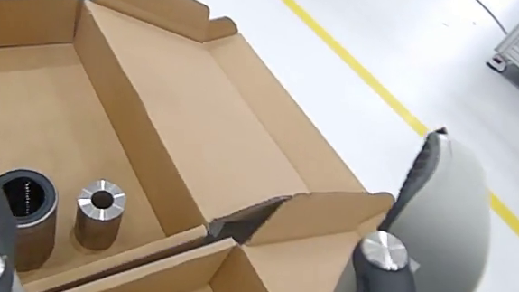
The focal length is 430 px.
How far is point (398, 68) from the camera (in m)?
2.126
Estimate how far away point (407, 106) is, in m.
1.897
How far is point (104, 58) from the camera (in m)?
0.473
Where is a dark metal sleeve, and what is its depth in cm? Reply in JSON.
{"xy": [30, 221], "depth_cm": 30.8}
